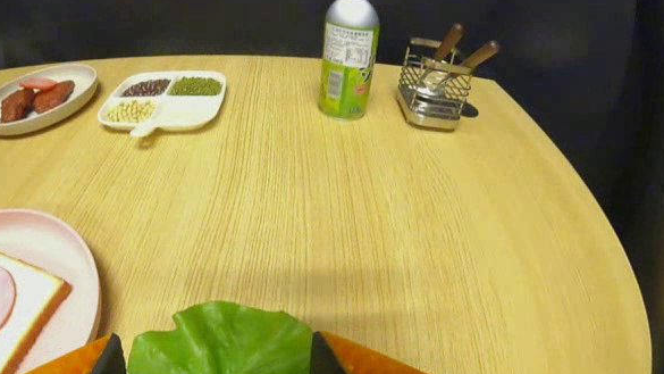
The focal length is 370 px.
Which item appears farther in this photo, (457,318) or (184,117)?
(184,117)

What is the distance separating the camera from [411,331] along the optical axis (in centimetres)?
24.6

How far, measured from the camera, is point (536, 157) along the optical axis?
45.6cm

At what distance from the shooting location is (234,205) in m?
0.32

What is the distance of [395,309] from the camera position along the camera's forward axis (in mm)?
260

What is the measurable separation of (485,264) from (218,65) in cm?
49.7

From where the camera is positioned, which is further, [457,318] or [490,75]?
[490,75]

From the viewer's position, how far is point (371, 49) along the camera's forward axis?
1.293 feet

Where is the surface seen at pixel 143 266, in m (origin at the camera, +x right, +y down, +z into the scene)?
(-0.141, 0.072, 0.253)

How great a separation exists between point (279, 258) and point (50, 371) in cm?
20.6

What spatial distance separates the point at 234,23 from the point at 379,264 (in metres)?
0.59

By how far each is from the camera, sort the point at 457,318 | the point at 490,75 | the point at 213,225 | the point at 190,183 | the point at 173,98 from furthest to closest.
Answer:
the point at 490,75 → the point at 173,98 → the point at 190,183 → the point at 213,225 → the point at 457,318

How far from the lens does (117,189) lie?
315 millimetres

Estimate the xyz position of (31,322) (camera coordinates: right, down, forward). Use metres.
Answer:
(-0.188, 0.106, 0.169)

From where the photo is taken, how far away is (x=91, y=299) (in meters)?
0.20

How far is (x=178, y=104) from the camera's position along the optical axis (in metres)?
0.42

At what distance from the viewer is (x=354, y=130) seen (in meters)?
0.44

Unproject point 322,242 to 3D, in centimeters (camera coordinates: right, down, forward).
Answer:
(-0.6, 5.2, 30.3)

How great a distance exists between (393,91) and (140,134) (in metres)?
0.35

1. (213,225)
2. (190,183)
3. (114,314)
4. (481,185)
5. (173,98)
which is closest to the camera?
(114,314)

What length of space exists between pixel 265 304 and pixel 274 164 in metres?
0.18

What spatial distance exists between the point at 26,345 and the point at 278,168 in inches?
11.34
